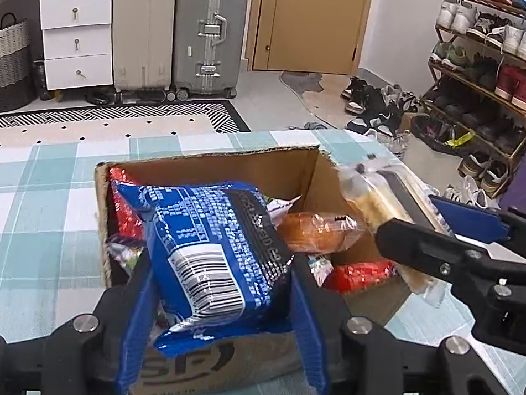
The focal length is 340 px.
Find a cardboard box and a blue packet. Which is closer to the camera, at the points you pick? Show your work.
Cardboard box: at (305, 172), depth ≈ 40.8 cm
Blue packet: at (219, 255), depth ≈ 11.5 cm
Comparison: 11.5 < 40.8
Closer: blue packet
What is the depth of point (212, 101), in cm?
201.7
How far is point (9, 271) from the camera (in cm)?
35.9
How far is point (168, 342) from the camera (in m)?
0.11
